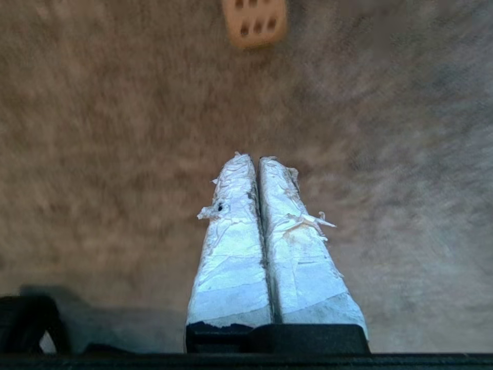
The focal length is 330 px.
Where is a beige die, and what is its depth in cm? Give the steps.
Position in the image: (254, 20)
Edge pixels: (226, 24), (286, 24)
Apparent span = 286 - 226 = 60 px
Actual span ~ 5.1 cm
Depth = focal length * actual span / apparent span = 330 * 5.1 / 60 = 28.0 cm
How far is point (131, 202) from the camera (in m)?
0.412
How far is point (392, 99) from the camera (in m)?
0.347
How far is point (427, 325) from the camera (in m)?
0.480
